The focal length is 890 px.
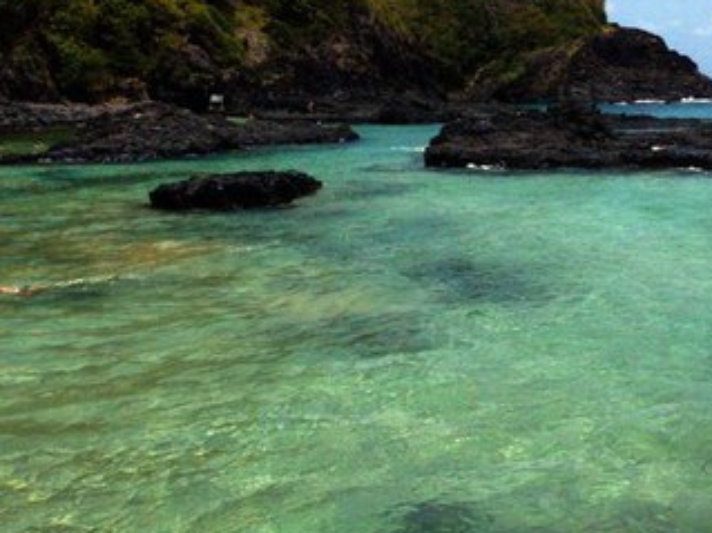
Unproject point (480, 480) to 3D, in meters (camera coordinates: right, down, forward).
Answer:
(0.87, 1.47, 6.18)

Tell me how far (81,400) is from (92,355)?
1.42 meters

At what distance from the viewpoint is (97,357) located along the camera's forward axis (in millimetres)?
9421

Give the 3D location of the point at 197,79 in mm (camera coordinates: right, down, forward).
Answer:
(-11251, -13546, 64852)

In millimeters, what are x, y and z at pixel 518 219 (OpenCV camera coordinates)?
(3551, -1020, 19009)

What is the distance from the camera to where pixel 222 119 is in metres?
43.4

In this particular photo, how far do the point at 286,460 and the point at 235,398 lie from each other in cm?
152

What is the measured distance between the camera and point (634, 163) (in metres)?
29.8

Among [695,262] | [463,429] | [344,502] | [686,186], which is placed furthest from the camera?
[686,186]

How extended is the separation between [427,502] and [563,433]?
159cm

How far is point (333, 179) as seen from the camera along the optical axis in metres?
28.7

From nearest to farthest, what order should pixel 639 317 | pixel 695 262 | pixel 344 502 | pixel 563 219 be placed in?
1. pixel 344 502
2. pixel 639 317
3. pixel 695 262
4. pixel 563 219

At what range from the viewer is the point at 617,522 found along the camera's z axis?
5435 millimetres

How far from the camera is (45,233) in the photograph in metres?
18.4

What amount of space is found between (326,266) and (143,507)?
27.4ft

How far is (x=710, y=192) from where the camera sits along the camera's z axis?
75.3 feet

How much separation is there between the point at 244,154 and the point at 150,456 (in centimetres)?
3278

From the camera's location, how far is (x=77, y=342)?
998cm

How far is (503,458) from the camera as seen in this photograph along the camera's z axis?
6.55 meters

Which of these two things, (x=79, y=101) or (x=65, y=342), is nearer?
(x=65, y=342)

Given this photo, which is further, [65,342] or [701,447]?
[65,342]

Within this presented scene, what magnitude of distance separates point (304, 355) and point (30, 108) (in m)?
51.8

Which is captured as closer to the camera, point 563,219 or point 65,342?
point 65,342
